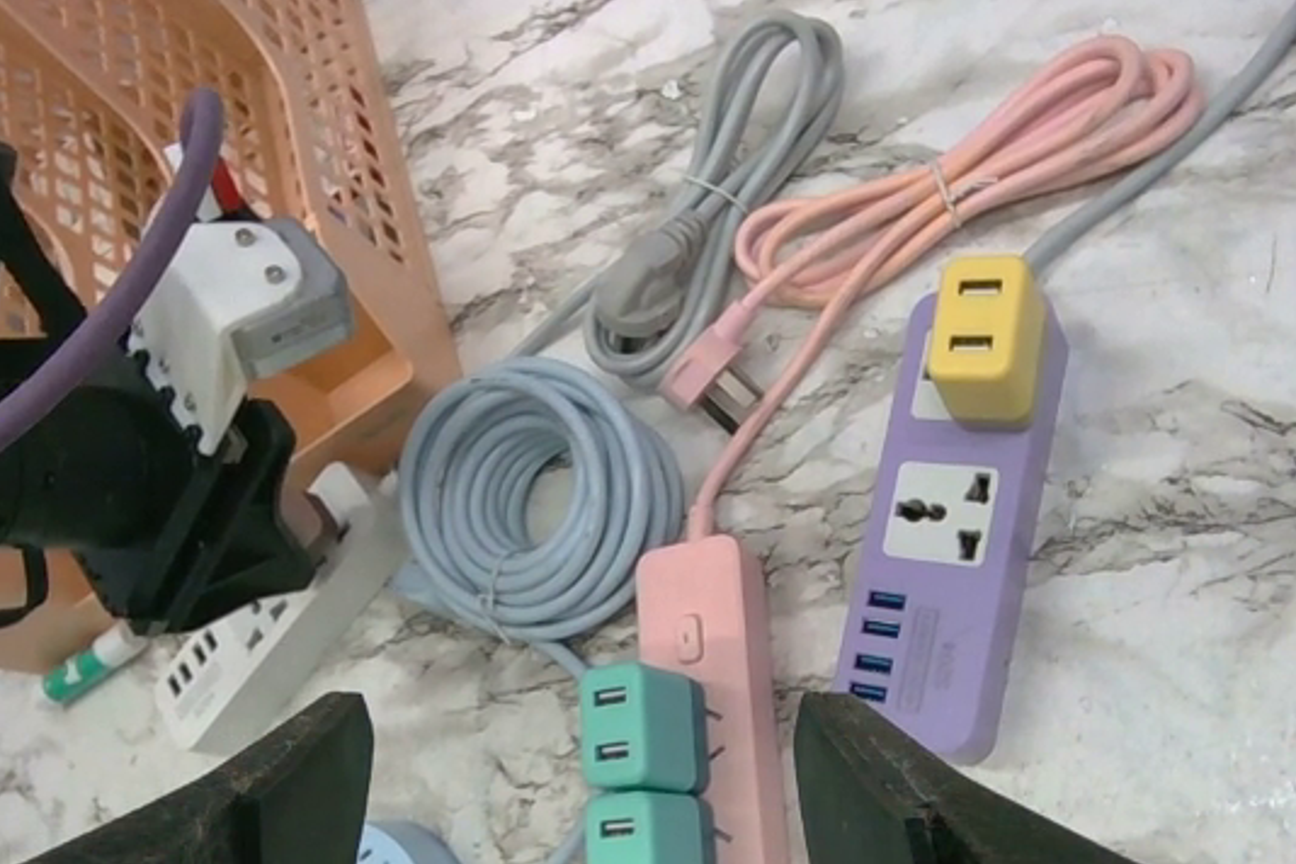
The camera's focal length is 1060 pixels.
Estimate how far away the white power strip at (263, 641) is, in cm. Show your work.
Actual size ~ 15.7 cm
Opposite edges: (182, 743), (381, 495)
Size in pixels = sqrt((381 - 182)**2 + (743 - 495)**2) = 318 px
Depth = focal length * actual size / size in pixels = 1060 * 15.7 / 318 = 52.3 cm
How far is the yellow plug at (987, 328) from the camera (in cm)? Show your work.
Actual size ~ 5.1 cm
Opposite edges: (975, 423), (997, 255)
Size in pixels = sqrt((997 - 975)**2 + (423 - 255)**2) = 169 px
Depth = focal length * actual size / size in pixels = 1060 * 5.1 / 169 = 32.0 cm
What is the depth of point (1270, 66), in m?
0.36
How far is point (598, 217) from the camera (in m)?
0.50
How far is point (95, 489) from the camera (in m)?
0.34
